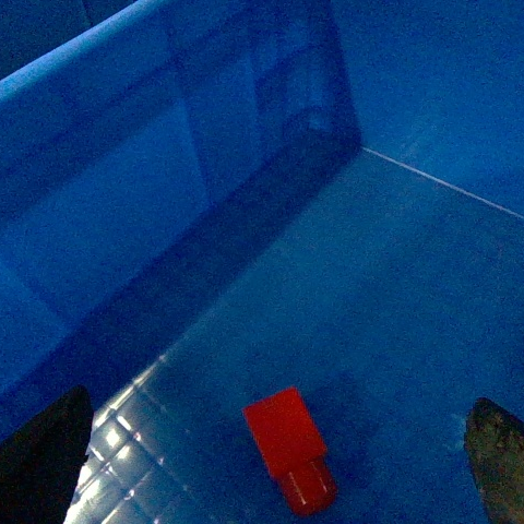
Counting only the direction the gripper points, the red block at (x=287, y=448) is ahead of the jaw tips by 6.5 cm.
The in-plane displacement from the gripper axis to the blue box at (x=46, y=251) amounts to 11.8 cm to the left and 4.3 cm down.
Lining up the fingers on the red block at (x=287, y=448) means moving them 1.5 cm to the right and 11.0 cm down.
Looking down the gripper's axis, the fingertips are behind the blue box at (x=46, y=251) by 14.1 cm.
